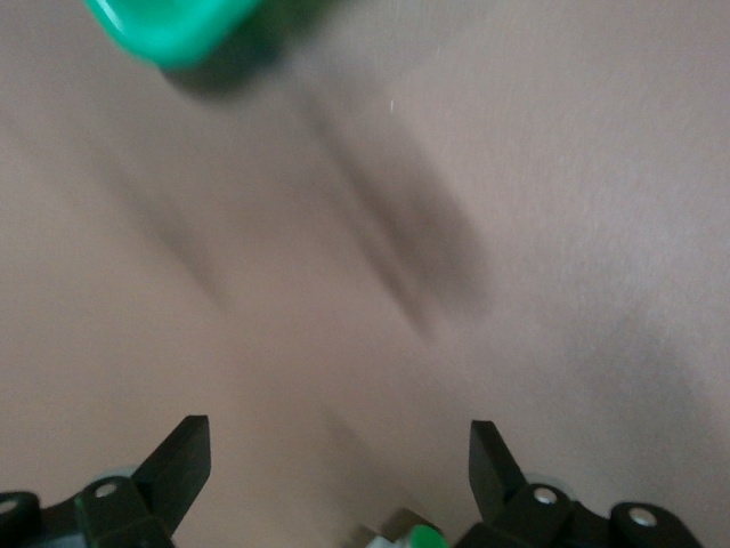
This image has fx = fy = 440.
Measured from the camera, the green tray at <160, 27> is 0.149 meters away.
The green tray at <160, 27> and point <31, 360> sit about 0.204 meters from each other.
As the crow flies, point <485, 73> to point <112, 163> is 0.164 meters.
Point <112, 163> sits 0.197 meters from the camera.
